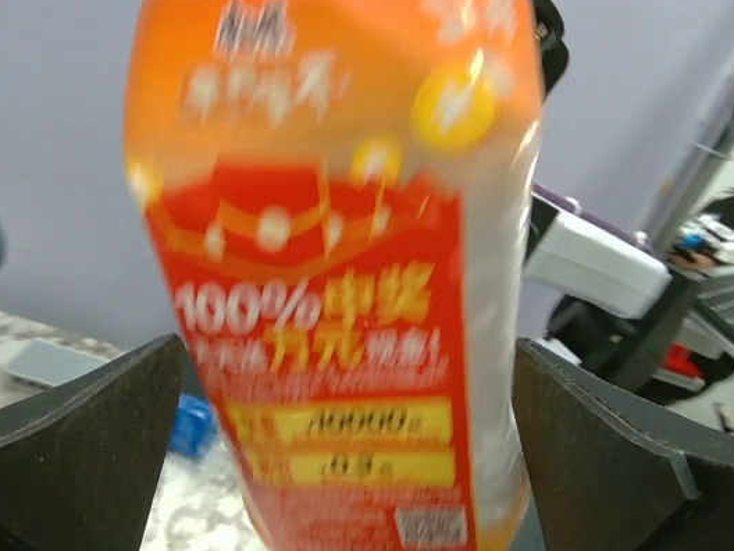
Q1. How far away from the viewer does the surface at 446,132 sit in m? Return JSON.
A1. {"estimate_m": 0.072}

Q2. Need the closer of the surface at 342,120 and the surface at 598,394 to the camera. Return JSON.
A2. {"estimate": "surface at 342,120"}

Q3. Looking at this photo, what's the depth of the surface at 277,285 in m? Return JSON.
A3. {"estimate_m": 0.083}

Q4. what is distance of the surface at 520,472 to the camera
(Unit: m) Return JSON.
A4. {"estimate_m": 0.121}

Q5. Check whether the distance from the camera to the surface at 592,516 exceeds 0.04 m. Return JSON.
A5. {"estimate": true}

